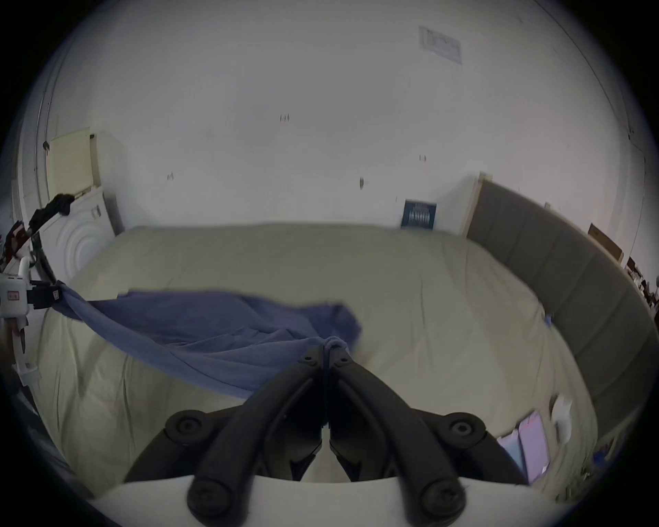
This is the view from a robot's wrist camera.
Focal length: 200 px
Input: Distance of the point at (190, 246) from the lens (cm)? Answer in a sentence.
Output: Seen from the camera, the point at (190, 246) lies at a depth of 63.3 centimeters.
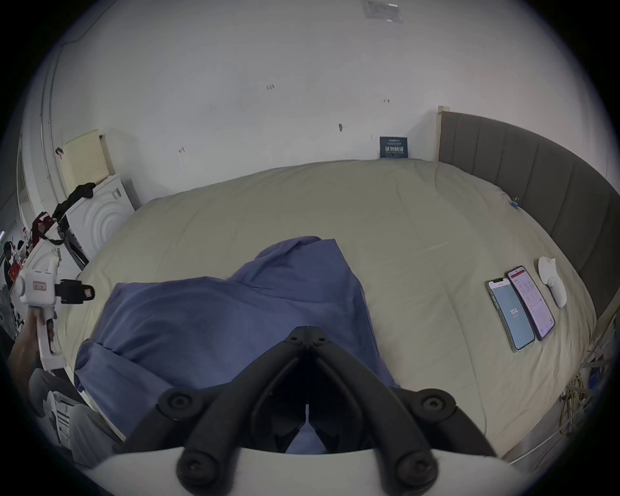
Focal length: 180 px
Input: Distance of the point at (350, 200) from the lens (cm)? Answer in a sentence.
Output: Seen from the camera, the point at (350, 200) lies at a depth of 49.2 centimeters.
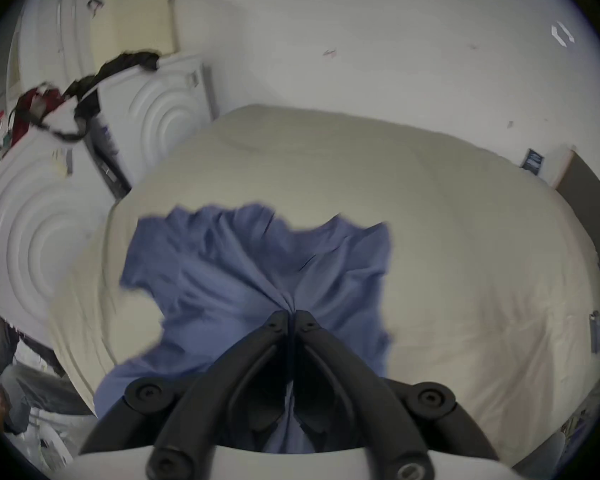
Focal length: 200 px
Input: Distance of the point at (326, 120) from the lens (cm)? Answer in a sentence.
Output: Seen from the camera, the point at (326, 120) lies at a depth of 63.0 centimeters.
